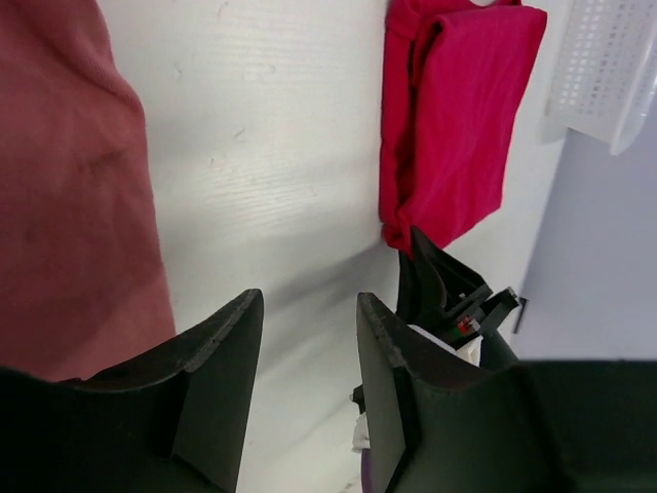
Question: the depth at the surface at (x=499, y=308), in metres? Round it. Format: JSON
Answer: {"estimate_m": 0.29}

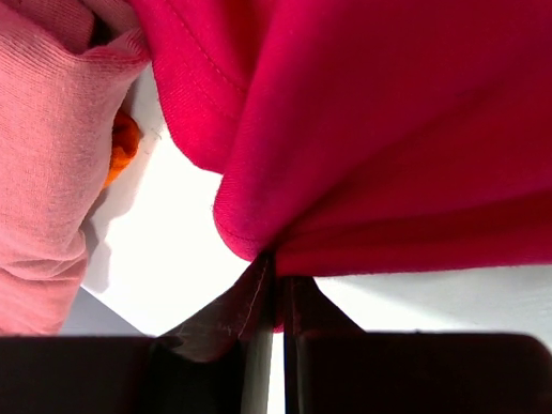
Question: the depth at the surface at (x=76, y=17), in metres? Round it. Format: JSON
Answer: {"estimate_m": 0.09}

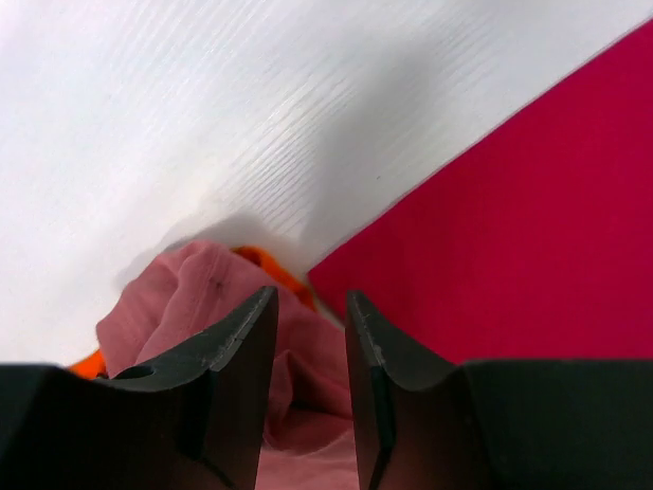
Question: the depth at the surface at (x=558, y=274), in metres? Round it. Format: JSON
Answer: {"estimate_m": 0.17}

